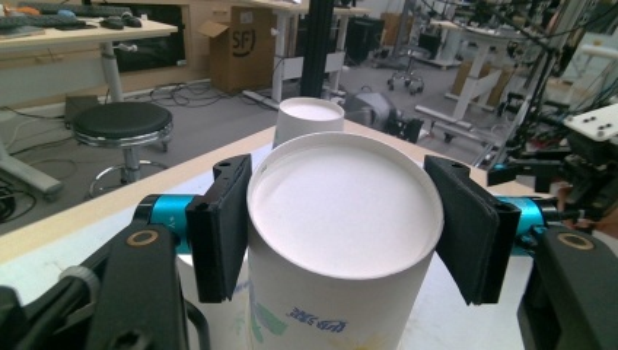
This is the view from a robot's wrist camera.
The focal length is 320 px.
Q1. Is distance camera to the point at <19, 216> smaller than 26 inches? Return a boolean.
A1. False

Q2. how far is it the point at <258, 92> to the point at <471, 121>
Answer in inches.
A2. 74.7 inches

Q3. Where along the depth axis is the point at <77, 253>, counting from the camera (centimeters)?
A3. 34.3 centimeters

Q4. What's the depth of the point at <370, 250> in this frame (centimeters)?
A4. 7.8 centimeters

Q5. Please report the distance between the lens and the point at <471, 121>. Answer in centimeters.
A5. 281.5 centimeters

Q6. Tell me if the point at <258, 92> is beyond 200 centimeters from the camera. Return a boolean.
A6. True

